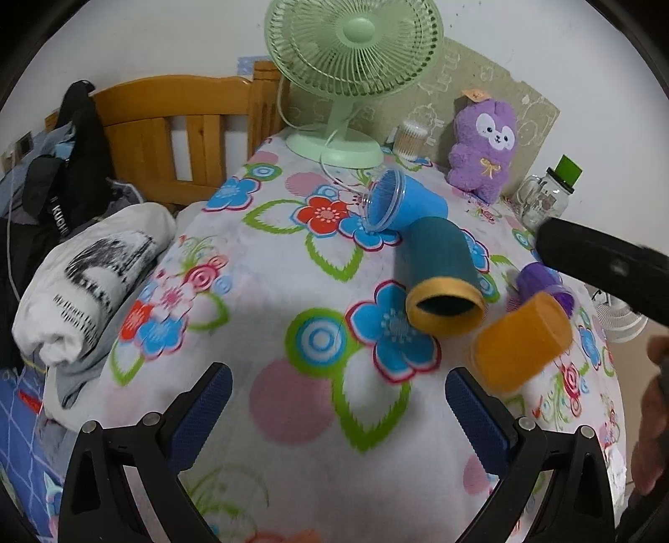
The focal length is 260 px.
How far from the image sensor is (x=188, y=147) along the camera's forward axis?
0.47m

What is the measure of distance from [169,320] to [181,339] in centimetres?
2.0

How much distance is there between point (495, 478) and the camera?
13.7 centimetres

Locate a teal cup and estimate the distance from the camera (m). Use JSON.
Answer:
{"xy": [441, 275], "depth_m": 0.180}

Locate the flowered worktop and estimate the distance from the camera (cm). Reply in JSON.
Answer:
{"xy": [267, 292], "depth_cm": 20.4}

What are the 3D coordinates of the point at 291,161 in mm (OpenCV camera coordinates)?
(-69, -198, 352)

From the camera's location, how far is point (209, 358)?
160mm

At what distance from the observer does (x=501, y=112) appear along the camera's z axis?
1.092 ft

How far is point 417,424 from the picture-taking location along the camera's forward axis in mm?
162

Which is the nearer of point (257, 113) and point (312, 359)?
point (312, 359)

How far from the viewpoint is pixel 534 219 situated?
0.40 metres

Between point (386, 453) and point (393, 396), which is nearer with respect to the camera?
point (386, 453)

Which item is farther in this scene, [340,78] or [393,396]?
[340,78]

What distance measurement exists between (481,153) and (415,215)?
10.84 inches

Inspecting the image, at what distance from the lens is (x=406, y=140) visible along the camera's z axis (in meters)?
0.42

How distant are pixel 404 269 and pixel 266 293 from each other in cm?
13.8

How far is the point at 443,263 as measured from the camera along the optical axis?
0.616ft

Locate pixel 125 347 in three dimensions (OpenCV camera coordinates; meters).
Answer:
(-0.161, 0.043, 0.144)
